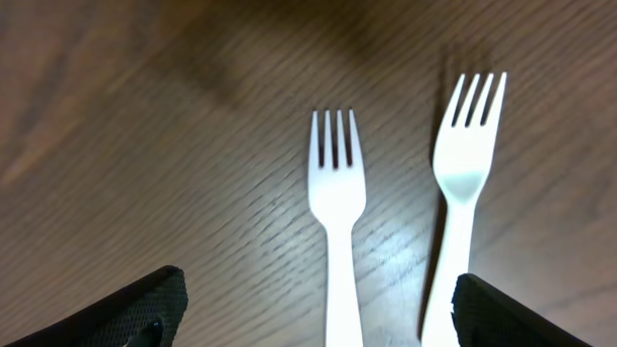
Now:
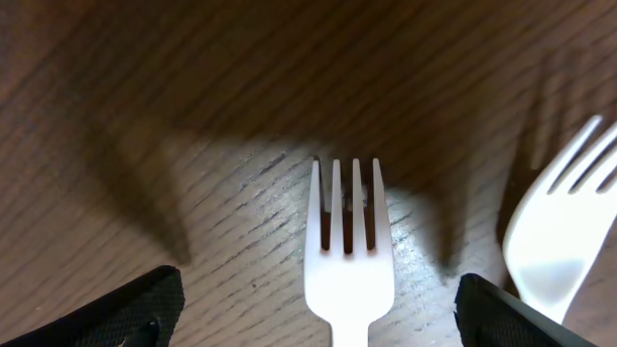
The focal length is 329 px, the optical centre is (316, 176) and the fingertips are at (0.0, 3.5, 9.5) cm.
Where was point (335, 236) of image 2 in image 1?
[327, 157]
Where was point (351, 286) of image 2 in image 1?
[338, 191]
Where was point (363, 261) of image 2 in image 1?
[345, 171]
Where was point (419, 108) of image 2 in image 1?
[375, 77]
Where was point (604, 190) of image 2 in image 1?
[484, 123]
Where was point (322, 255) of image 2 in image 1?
[319, 169]
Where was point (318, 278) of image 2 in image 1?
[317, 189]
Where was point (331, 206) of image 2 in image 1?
[324, 141]
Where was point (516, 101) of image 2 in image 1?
[429, 73]
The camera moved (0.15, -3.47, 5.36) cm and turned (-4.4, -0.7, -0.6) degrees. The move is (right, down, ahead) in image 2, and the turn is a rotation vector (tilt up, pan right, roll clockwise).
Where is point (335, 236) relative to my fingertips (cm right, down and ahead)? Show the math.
Same point in image 1: (327, 157)
Lens distortion: small
Corrected for the turn = (327, 157) rotated by (4.4, 0.7, 0.6) degrees = (331, 132)
Disparity in y = 132 - 236 = -104 px
Pixels from centre = 132 - 176 = -44 px
Depth = (focal length * move down - pixels from centre * move ahead) / disparity = (329 * (-3.47) - (-44) * 5.36) / (-104) = (-1141.63 - (-235.84)) / (-104) = -905.79 / (-104) = 8.7 cm
Right of the camera = (x - centre x) * depth / focal length = (335 - 316) * 8.7 / 329 = 0.5 cm
Down from the camera = (y - centre y) * depth / focal length = (236 - 176) * 8.7 / 329 = 1.6 cm
Offset = (right, down, depth) - fingertips = (0.5, 1.6, 8.7) - (0.0, 3.5, 9.5) = (0.5, -1.9, -0.8) cm
Between the fingers? no
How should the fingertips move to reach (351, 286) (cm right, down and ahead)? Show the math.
Same point in image 1: (338, 191)
Lens distortion: small
Corrected for the turn = (338, 191) rotated by (4.4, 0.7, 0.6) degrees = (342, 166)
Disparity in y = 166 - 286 = -120 px
Pixels from centre = 166 - 176 = -10 px
Depth = (focal length * move down - pixels from centre * move ahead) / disparity = (329 * (-3.47) - (-10) * 5.36) / (-120) = (-1141.63 - (-53.6)) / (-120) = -1088.03 / (-120) = 9.1 cm
Right of the camera = (x - centre x) * depth / focal length = (351 - 316) * 9.1 / 329 = 1.0 cm
Down from the camera = (y - centre y) * depth / focal length = (286 - 176) * 9.1 / 329 = 3.0 cm
Offset = (right, down, depth) - fingertips = (1.0, 3.0, 9.1) - (0.0, 3.5, 9.5) = (1.0, -0.5, -0.4) cm
Between the fingers? yes
